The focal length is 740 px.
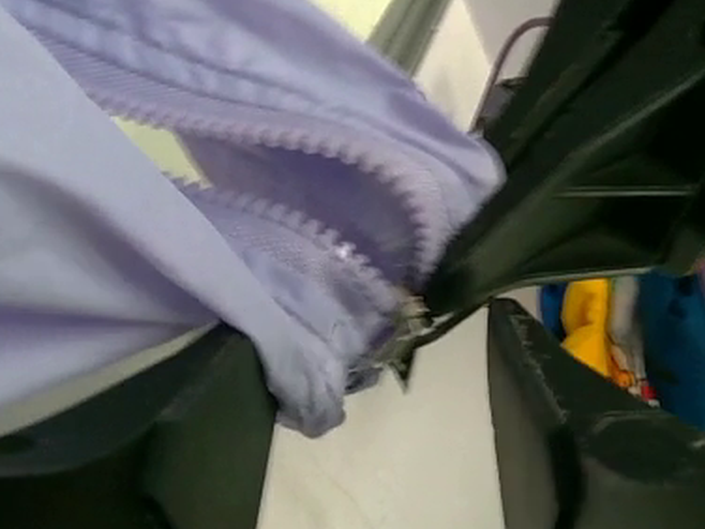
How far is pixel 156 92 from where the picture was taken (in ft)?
0.409

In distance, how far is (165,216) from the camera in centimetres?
12.0

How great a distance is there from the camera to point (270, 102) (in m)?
0.125

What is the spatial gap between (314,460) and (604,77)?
0.289 m

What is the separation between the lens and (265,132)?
0.124 m

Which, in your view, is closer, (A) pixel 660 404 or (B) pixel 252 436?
(B) pixel 252 436

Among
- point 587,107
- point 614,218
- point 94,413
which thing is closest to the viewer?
point 94,413

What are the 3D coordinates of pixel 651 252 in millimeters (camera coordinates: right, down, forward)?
(77, -3, 184)

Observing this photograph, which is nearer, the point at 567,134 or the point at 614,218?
the point at 567,134

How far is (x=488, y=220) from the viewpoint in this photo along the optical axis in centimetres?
14.1

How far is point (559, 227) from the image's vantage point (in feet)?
0.536

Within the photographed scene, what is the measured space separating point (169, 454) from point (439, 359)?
18.67 inches

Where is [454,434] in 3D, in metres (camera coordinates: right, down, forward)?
(0.077, 0.127, 0.553)

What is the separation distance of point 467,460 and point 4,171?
1.643ft

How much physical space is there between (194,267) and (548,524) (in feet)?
0.220

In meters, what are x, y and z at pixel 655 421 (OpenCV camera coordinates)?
(0.034, 0.018, 0.081)

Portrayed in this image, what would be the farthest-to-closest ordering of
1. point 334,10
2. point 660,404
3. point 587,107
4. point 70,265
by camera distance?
point 660,404 → point 334,10 → point 587,107 → point 70,265

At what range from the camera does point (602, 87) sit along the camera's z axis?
14.4 cm

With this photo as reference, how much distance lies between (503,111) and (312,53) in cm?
4.4

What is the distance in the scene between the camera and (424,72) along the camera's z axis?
1.940ft

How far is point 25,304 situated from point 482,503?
0.514m

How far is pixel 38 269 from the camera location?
0.401 feet

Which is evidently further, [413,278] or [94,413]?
[413,278]
